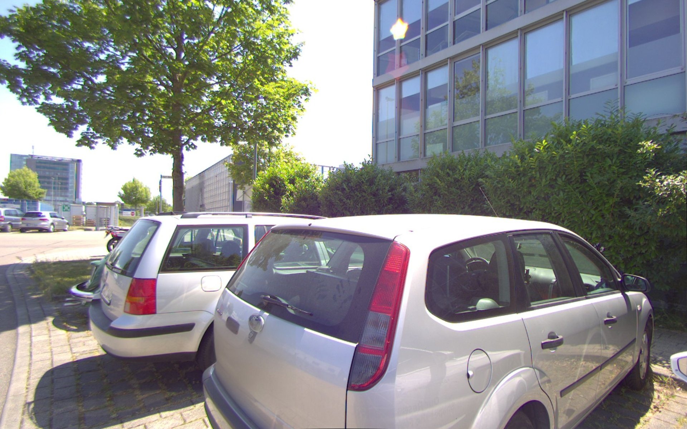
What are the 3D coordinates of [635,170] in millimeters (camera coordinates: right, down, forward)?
(4249, -658, 5177)

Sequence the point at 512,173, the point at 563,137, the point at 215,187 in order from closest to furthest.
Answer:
the point at 563,137, the point at 512,173, the point at 215,187

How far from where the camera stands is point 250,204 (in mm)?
14060

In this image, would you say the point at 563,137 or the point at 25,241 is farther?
the point at 25,241

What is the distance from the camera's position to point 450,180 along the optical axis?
27.1ft

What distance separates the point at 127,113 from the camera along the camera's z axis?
8146 millimetres

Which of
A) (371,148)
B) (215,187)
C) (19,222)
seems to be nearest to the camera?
(371,148)

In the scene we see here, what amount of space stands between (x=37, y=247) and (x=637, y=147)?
18.5 m

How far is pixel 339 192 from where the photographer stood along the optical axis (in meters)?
10.0

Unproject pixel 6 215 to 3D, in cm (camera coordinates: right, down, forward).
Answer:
(-2296, -8, 2383)

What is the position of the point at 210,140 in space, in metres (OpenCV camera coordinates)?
(-4.49, -2.44, 11.64)

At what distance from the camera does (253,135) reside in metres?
10.0

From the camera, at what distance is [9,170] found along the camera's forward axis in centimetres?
6596

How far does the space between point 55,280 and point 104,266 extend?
448 centimetres

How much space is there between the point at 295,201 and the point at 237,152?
8.92 meters

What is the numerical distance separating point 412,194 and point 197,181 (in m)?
57.9

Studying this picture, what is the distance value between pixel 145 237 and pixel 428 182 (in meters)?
7.05

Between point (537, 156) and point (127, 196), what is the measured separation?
8518 centimetres

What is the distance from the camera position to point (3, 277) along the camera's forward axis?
7.60m

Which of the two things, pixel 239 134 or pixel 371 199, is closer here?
pixel 371 199

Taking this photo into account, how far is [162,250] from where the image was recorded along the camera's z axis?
286cm

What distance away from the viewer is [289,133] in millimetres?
10659

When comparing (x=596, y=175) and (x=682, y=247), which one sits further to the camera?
(x=596, y=175)
